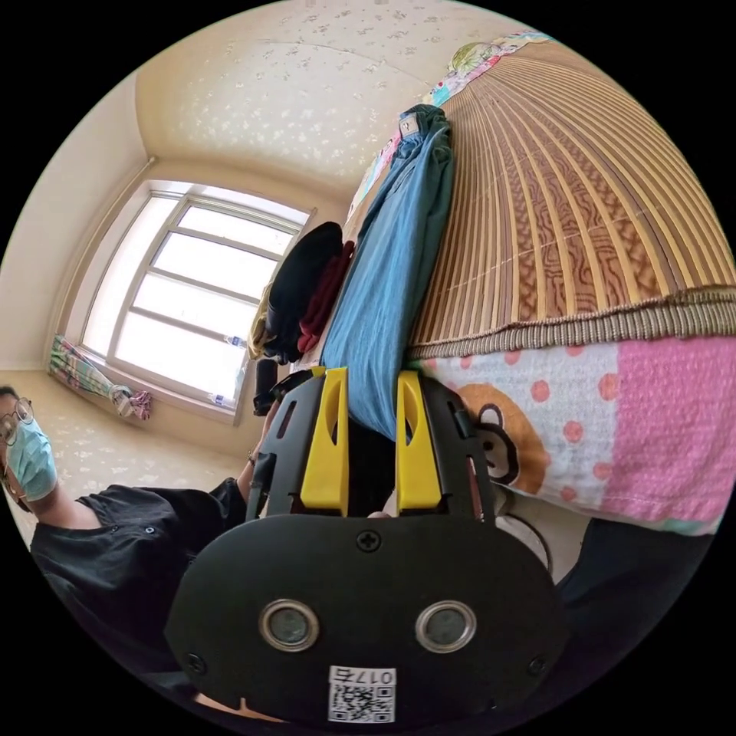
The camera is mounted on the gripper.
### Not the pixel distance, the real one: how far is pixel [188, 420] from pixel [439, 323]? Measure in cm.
Approx. 193.6 cm

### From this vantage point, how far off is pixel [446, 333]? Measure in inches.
Approx. 5.4 in

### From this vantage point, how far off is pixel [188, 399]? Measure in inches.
Approx. 53.8 in

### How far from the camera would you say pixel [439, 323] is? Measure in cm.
Approx. 14.5 cm

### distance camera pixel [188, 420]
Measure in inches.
Approx. 52.3 in

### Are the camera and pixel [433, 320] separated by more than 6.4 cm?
Yes

